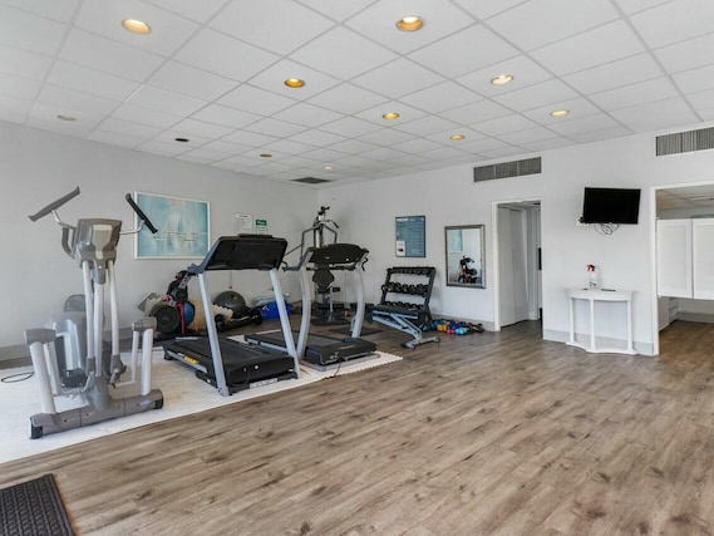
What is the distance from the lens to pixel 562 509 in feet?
7.15

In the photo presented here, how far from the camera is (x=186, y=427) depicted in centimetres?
317

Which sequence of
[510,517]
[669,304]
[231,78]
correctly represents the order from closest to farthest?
1. [510,517]
2. [231,78]
3. [669,304]

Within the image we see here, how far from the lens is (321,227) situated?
29.8ft

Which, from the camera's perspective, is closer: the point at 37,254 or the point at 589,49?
the point at 589,49

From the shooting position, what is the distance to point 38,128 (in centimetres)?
533

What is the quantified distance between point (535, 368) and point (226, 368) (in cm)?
343

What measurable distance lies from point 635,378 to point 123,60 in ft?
19.0

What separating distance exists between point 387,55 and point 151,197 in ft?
16.0

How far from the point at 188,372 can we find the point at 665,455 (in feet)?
14.3

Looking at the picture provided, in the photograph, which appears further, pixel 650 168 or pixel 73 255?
pixel 650 168

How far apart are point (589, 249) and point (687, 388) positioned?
7.71ft

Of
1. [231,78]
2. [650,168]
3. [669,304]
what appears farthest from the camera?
[669,304]

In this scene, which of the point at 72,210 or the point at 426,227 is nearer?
the point at 72,210

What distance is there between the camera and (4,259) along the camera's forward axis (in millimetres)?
5133

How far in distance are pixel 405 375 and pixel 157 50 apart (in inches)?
151

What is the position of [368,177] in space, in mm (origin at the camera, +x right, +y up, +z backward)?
(223, 1874, -8576)

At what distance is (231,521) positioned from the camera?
204 centimetres

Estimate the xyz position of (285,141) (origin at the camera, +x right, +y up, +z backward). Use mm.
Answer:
(-1021, 1797, -5822)

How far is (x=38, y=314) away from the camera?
5.42m

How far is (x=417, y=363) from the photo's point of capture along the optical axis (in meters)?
5.04

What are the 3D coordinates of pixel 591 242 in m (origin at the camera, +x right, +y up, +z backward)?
(3.31, 0.35, -5.96)

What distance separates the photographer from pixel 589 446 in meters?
2.89
